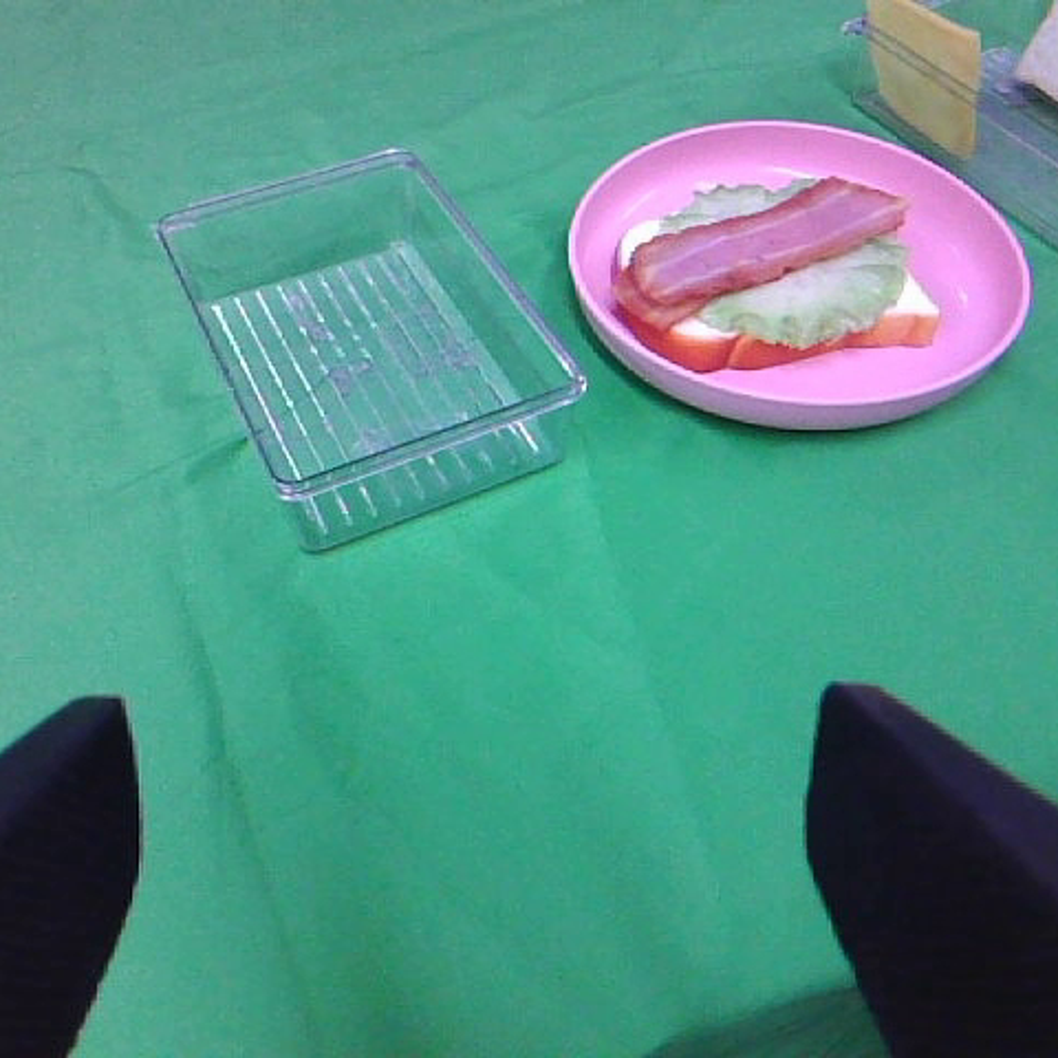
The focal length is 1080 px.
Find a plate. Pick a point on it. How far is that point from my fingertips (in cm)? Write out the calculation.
Where the fingertips would meet: pixel (469, 766), depth ≈ 12.1 cm
Plate: pixel (966, 254), depth ≈ 53.6 cm
Ahead = object depth − fingertip depth = 53.6 − 12.1 = 41.5 cm
Right of the fingertips ≈ 24.3 cm
Down from the fingertips ≈ -14.2 cm
Distance = √(ahead² + right² + down²) = √(41.5² + 24.3² + (-14.2)²) = 50.1 cm
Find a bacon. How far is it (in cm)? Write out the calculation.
Location: (682, 270)
Edges: (620, 299), (878, 190)
Apparent size = √((878 − 620)² + (299 − 190)²) = 280 px
True size ≈ 13.9 cm
Depth = focal length × true size / apparent size = 1080 × 13.9 / 280 = 53.6 cm
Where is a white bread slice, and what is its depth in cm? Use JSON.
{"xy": [691, 342], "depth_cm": 49.3}
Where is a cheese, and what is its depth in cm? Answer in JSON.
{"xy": [937, 104], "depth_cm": 59.7}
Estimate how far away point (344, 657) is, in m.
0.412
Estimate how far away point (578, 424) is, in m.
0.487
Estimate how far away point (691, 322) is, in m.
0.497
